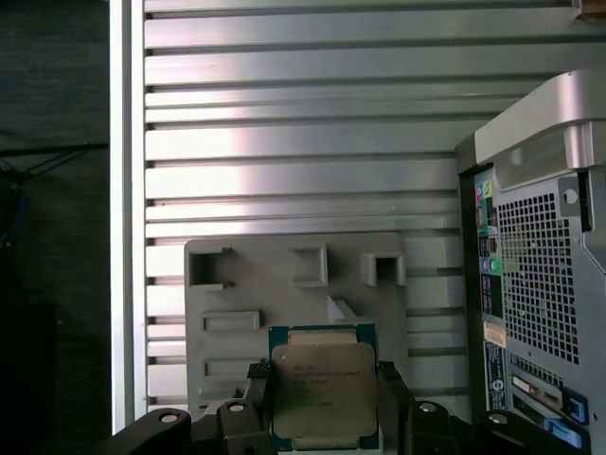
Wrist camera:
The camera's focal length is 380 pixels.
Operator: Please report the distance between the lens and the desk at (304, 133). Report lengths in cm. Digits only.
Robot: 38.5
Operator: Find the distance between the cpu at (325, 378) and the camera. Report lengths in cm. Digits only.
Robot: 15.2
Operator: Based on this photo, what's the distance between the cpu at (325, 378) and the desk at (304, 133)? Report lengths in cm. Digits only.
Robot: 28.3
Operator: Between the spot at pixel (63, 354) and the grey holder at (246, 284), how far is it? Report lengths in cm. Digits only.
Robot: 112.0
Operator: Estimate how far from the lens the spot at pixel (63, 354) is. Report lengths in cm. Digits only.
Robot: 118.0
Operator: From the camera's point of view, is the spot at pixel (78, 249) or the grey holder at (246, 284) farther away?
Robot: spot at pixel (78, 249)
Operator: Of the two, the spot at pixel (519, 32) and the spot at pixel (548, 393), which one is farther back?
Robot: spot at pixel (519, 32)
